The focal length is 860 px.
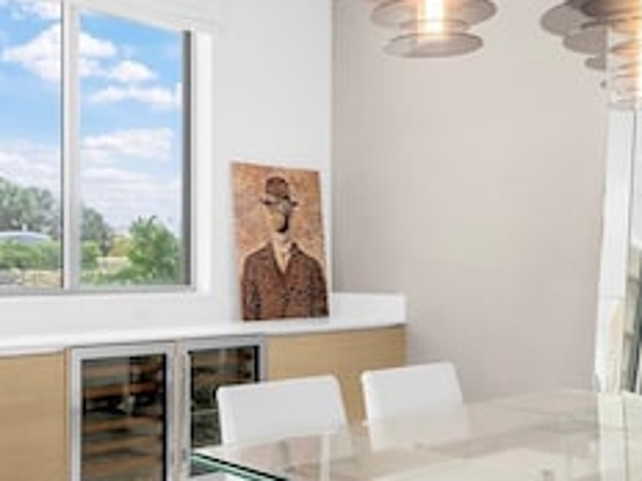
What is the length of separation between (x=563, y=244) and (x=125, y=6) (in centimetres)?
244

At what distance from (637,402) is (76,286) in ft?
8.65

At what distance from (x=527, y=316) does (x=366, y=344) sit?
0.85 metres

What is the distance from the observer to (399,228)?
194 inches

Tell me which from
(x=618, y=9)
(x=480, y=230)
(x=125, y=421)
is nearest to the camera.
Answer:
(x=618, y=9)

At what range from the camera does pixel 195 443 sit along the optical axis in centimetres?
406

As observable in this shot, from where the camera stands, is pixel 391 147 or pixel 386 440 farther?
pixel 391 147

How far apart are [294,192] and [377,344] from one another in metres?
1.03

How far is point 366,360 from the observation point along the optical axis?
15.3ft

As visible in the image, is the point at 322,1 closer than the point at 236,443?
No

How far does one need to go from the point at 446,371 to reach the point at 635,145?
162cm

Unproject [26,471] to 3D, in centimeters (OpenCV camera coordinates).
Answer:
(-119, 93, 332)

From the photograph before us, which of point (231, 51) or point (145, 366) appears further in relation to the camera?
point (231, 51)

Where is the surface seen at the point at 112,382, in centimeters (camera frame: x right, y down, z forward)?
(-92, 63, 366)

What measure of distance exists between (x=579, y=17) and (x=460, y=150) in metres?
2.34

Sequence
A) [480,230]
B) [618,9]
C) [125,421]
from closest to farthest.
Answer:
[618,9] → [125,421] → [480,230]

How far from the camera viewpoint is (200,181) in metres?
4.71

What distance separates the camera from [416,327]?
484cm

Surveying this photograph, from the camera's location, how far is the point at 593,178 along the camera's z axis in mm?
4155

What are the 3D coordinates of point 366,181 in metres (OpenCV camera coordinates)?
(0.25, -0.34, 5.08)

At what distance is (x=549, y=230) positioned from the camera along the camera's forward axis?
4.30m

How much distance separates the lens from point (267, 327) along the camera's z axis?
14.2 feet

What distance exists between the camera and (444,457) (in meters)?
2.08
